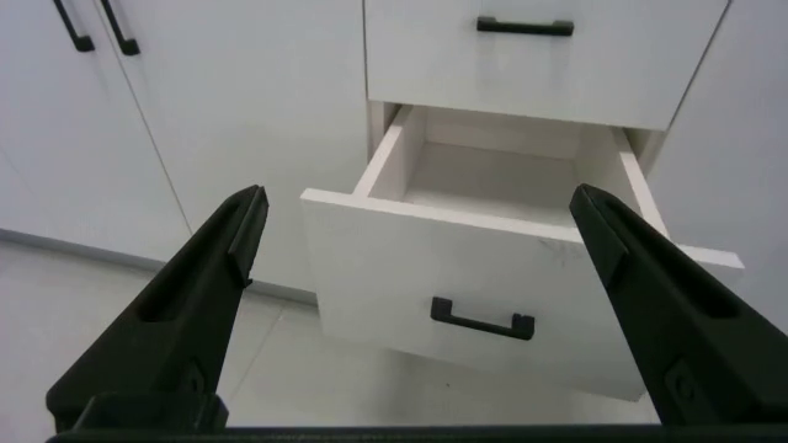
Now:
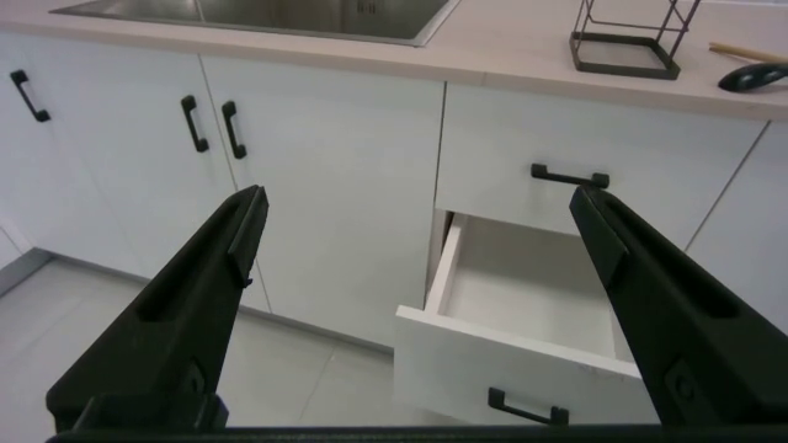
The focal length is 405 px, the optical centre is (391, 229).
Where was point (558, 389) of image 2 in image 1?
[518, 286]
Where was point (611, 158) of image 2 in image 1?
out of view
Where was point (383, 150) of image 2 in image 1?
[296, 21]
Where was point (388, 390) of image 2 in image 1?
[343, 349]
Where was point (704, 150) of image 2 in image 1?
out of view
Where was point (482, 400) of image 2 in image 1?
[424, 313]
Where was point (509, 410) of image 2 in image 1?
[458, 322]
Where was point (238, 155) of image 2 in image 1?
[127, 52]
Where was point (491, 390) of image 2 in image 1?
[435, 300]
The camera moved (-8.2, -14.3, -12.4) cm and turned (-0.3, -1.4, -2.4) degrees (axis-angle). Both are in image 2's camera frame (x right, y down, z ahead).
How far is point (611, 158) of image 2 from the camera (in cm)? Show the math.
Same point in image 1: out of view, so can't triangulate
Depth by eye ≈ 53.0 cm
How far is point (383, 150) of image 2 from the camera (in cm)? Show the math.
Same point in image 1: (296, 21)
Lens distortion: small
With the camera's turn undone = (296, 21) rotated by (0.3, 1.4, 2.4) degrees = (315, 16)
Disparity in y = 16 − 150 = -134 px
Pixels from centre = 16 − 229 = -213 px
Depth = (focal length × move down − pixels from centre × move ahead) / disparity = (405 × (-14.3) − (-213) × (-12.4)) / (-134) = (-5791.5 − 2641.2) / (-134) = -8432.7 / (-134) = 62.9 cm
